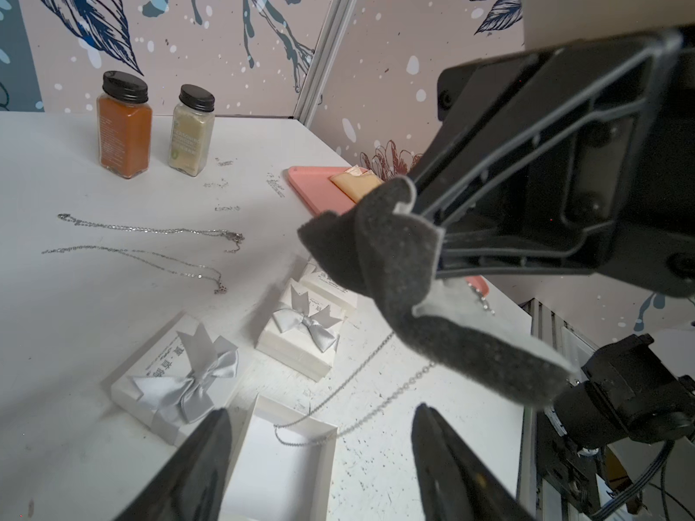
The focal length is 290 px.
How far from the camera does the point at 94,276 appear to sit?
0.253 metres

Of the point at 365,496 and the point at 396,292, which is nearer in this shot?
the point at 396,292

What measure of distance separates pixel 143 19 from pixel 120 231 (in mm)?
345

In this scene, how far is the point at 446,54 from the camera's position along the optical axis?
61.7 centimetres

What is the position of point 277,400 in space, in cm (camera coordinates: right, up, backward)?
(-6.5, -12.1, -26.7)

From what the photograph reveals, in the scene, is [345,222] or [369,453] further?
[369,453]

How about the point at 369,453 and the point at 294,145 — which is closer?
the point at 369,453

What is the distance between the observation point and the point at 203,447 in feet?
0.241

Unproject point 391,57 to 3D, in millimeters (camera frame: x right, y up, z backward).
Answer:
(96, 433, -672)

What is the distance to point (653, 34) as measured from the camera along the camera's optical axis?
80 mm

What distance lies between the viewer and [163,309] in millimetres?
266

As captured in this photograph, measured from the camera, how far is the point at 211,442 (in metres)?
0.077

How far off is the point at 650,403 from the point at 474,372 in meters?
0.399

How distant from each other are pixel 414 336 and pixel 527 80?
0.283 feet

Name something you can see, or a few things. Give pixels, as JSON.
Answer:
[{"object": "white backing", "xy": [462, 304]}, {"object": "thin silver necklace", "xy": [382, 406]}]

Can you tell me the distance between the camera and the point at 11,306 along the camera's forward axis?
206 millimetres

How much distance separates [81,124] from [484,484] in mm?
553

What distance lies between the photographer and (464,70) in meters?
0.122
